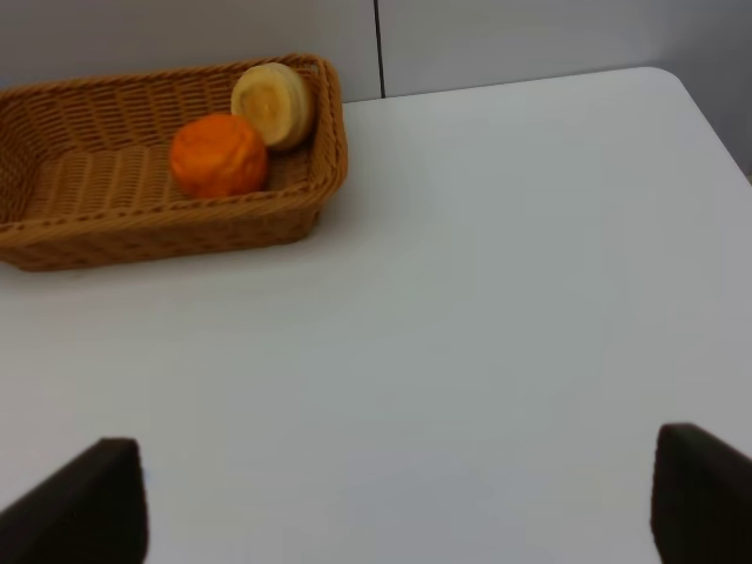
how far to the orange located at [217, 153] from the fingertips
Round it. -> It measures 0.45 metres.
